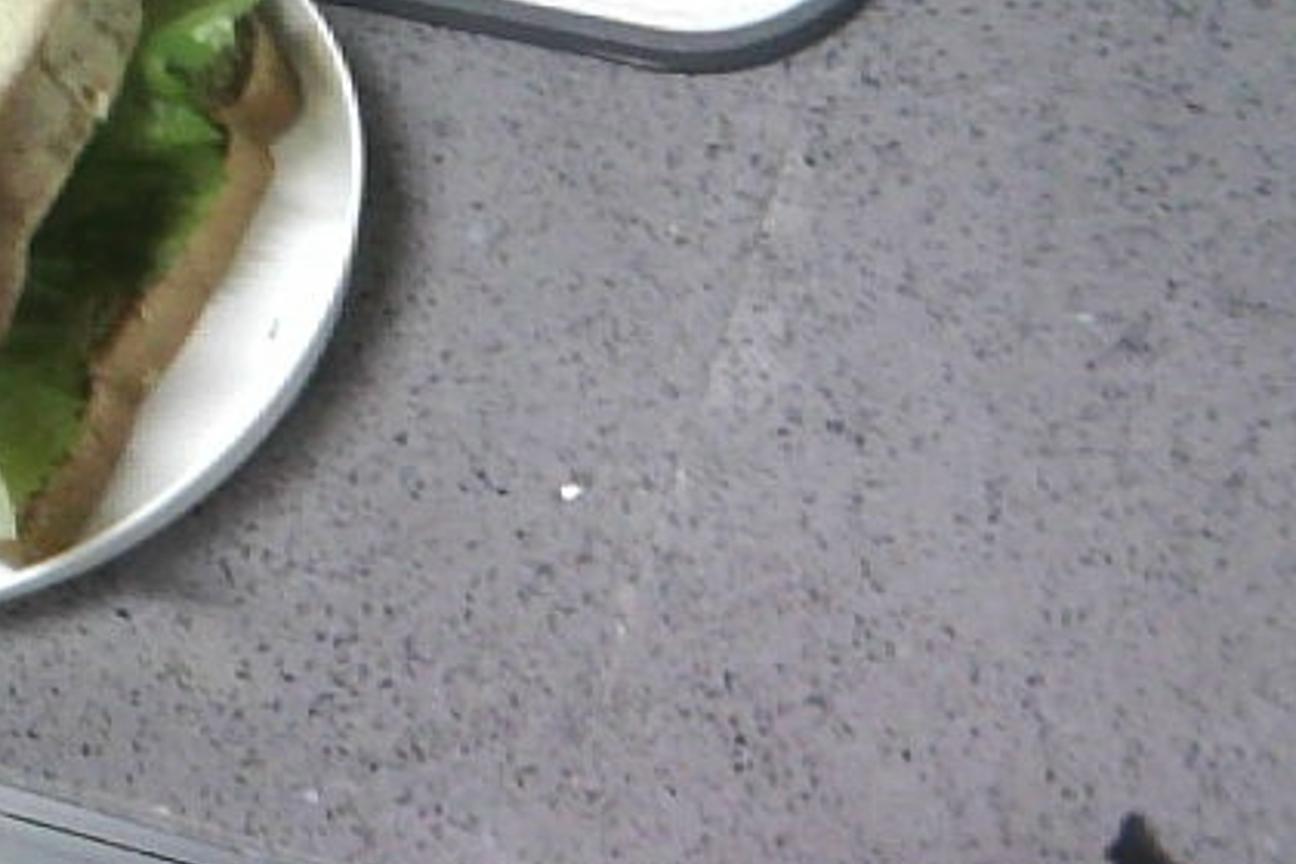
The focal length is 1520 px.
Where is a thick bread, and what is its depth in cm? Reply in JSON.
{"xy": [149, 337], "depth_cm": 32.0}
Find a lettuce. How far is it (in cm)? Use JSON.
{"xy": [143, 189], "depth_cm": 31.7}
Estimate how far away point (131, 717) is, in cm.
30.6
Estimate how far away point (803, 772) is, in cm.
28.8
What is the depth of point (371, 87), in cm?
35.8
